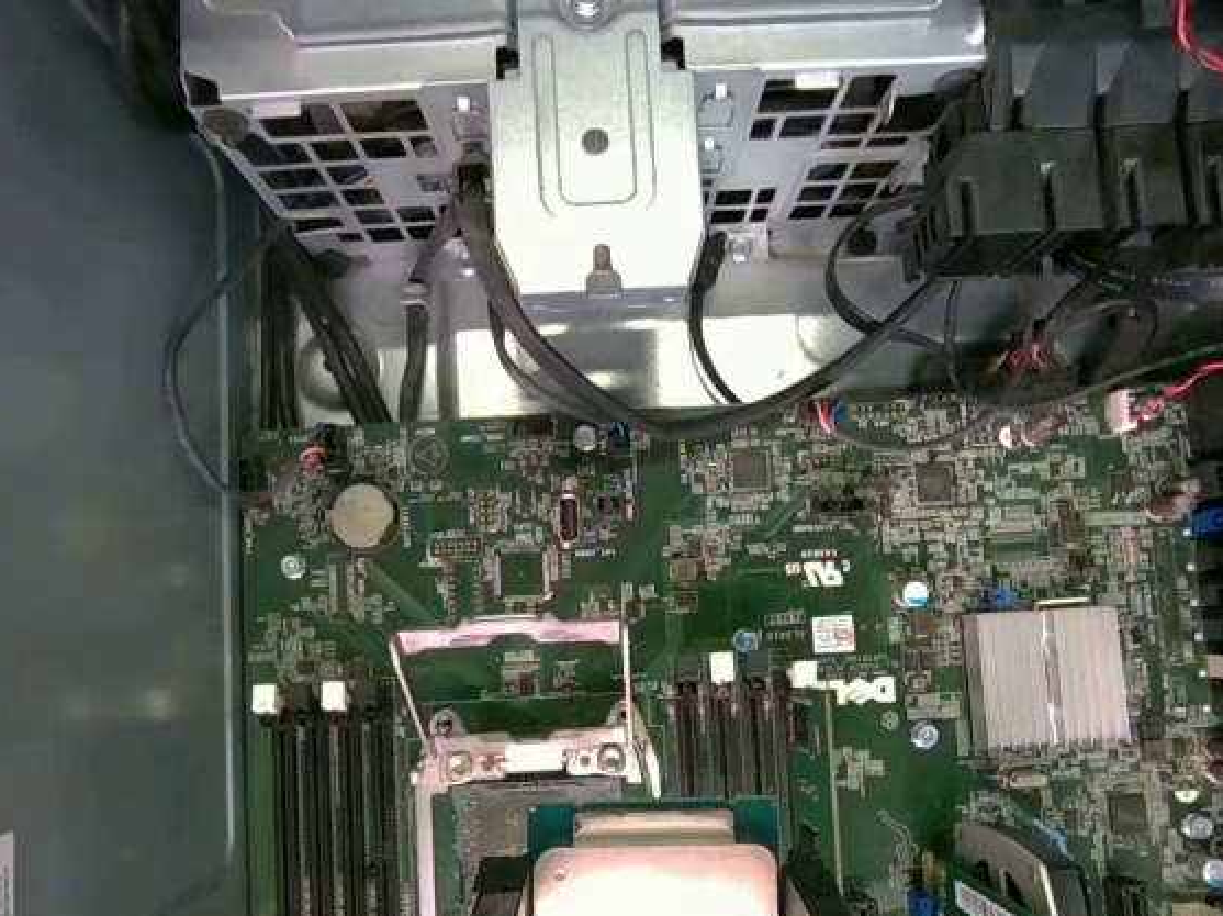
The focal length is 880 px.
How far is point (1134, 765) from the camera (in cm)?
26.8
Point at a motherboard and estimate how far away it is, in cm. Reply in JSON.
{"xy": [934, 649], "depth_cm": 27.1}
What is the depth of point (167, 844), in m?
0.226
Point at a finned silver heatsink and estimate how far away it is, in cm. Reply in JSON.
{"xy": [1046, 686], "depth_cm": 26.1}
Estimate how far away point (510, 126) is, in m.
0.202
